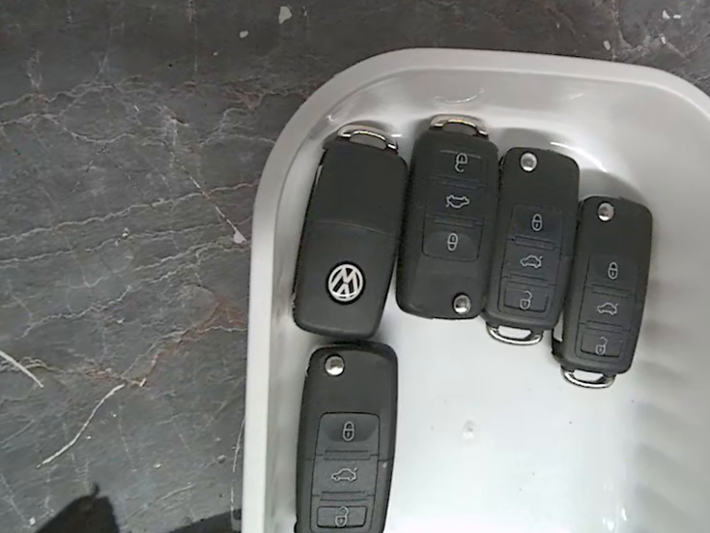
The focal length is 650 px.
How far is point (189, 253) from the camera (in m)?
0.228
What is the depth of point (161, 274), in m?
0.226
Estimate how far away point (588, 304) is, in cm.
24.4
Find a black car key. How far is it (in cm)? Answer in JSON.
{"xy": [346, 419], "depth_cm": 21.9}
